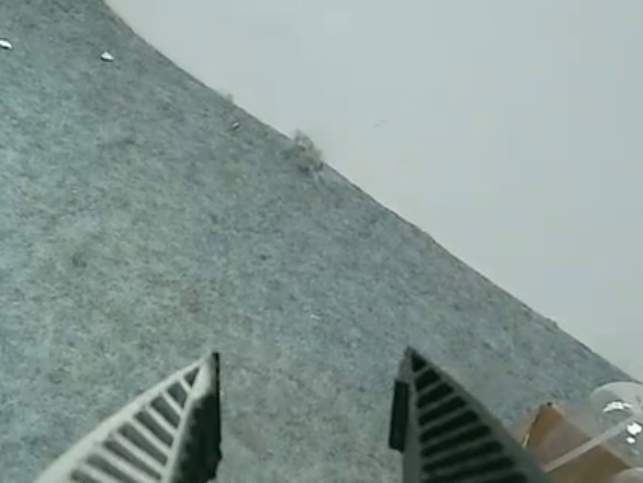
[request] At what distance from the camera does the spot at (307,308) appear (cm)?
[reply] 42.4 cm.
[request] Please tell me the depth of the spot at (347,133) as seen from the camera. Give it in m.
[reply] About 0.572 m from the camera.
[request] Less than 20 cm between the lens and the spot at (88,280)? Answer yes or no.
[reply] no
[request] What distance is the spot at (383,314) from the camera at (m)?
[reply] Approximately 0.451 m.
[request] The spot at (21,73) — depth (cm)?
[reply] It's 47.0 cm away.
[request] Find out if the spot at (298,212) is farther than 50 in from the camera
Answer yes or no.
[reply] no
